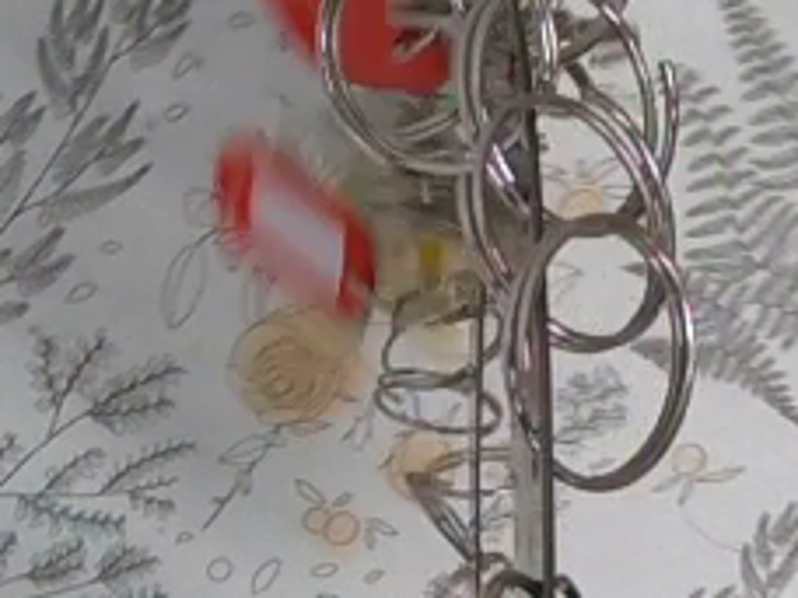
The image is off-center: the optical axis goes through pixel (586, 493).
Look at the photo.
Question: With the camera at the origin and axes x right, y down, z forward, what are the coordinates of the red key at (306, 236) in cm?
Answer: [-6.3, -5.8, 31.2]

